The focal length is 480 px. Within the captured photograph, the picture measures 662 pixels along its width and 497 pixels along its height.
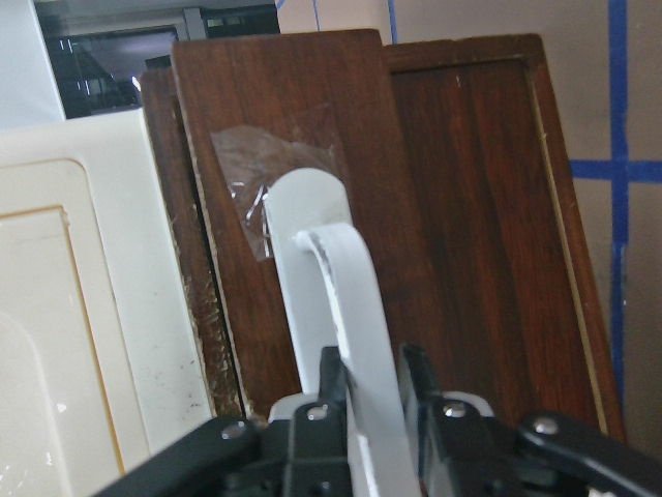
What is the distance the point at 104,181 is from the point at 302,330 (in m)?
0.112

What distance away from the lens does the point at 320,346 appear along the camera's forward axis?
0.179 metres

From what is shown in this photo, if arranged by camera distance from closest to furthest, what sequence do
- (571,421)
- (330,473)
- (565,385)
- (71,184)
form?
(330,473) < (571,421) < (71,184) < (565,385)

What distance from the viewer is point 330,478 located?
8.0 centimetres

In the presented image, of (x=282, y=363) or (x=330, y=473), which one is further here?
(x=282, y=363)

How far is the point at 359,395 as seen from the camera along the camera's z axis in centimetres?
14.3

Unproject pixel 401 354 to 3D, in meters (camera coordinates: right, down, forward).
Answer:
(0.019, 0.032, 0.145)

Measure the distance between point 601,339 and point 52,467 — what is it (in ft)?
0.886

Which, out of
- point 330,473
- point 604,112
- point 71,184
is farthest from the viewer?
point 604,112

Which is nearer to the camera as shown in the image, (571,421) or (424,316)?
(571,421)

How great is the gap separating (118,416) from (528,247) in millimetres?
212

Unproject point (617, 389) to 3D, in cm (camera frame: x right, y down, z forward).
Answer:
(14.9, 7.7, 25.9)

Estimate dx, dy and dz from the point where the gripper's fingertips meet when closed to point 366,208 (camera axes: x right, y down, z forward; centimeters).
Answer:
(0.1, -5.6, 6.4)

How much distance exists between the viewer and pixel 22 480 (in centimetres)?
20.1

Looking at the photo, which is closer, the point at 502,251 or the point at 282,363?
the point at 282,363

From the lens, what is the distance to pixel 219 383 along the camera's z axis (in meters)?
0.214

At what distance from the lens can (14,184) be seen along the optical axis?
20.3 cm

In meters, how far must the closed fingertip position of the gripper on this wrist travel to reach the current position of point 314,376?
0.030

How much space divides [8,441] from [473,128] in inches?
10.01

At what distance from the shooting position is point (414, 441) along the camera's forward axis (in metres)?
0.131

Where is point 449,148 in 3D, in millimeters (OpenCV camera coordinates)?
(56, -50, 245)

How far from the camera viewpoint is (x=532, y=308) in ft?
0.825

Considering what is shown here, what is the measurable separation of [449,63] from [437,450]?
0.659 feet

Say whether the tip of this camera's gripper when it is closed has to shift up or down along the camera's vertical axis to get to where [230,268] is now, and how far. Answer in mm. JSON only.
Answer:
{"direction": "up", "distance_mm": 29}

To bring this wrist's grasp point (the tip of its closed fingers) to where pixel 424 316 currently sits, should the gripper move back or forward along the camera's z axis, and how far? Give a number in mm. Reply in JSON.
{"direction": "forward", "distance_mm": 78}

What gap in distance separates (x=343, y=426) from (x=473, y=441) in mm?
28

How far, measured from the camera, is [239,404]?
21.5 centimetres
